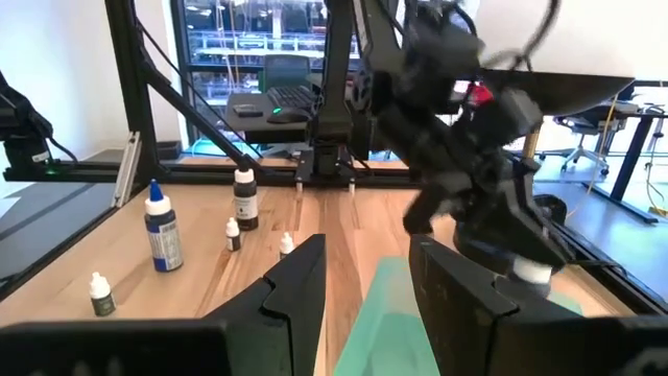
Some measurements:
Is the small white bottle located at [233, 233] to the right of the white cap located at [100, 288] or to the left of it, in the image?
right
which way vertically in the image should the gripper go to move toward the white cap located at [100, 288], down or up?
down
do the fingertips undershoot the white cap located at [100, 288] when the gripper goes 40 centimetres forward?
nope
